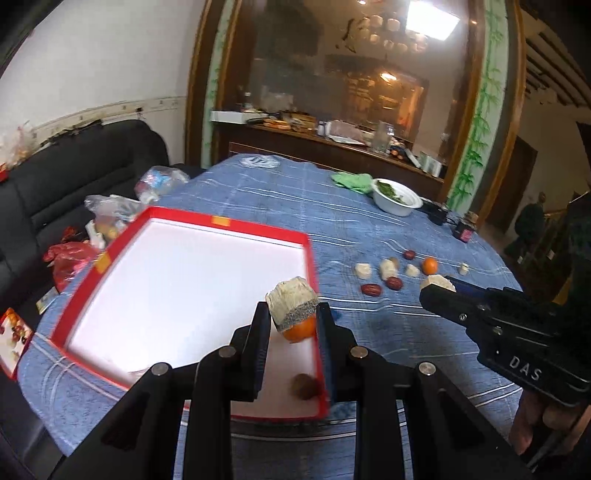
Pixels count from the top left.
Query: From the camera's viewpoint, is the spot at pixel column 134, row 183 closer in than the pale ridged chunk at column 291, row 300? Write 1 for yes and 0 for no.
Result: 0
Query: How far is the red tray at column 155, row 216 to the small brown round fruit at column 305, row 386? Round it. Spell it out.
Result: Thirty centimetres.
Query: which of the small brown round fruit at column 305, row 386 and the red tray at column 155, row 216 does the camera see from farther away
Result: The red tray.
